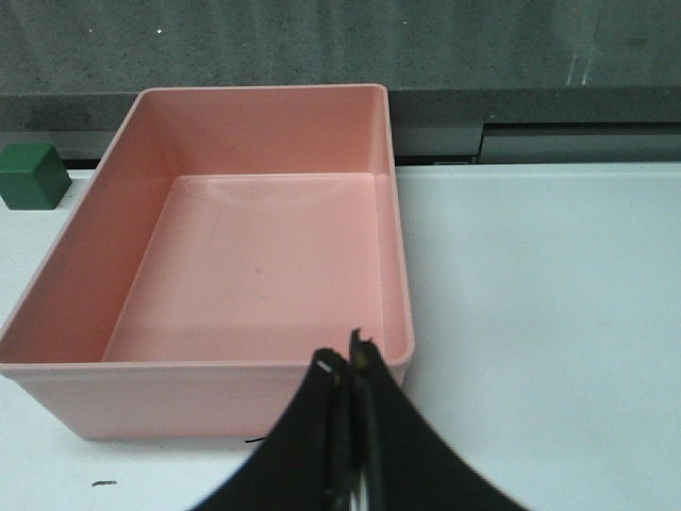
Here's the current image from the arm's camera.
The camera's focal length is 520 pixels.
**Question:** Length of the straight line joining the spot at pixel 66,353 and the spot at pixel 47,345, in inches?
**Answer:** 0.9 in

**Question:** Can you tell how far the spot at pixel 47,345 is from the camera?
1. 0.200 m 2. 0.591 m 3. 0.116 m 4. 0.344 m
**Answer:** 4

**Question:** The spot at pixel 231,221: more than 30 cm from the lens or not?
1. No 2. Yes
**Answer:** 2

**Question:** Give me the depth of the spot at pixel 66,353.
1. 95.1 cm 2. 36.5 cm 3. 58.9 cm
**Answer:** 2

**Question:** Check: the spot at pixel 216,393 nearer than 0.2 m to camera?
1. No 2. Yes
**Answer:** 1

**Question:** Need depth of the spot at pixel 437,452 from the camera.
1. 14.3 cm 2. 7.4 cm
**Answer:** 2

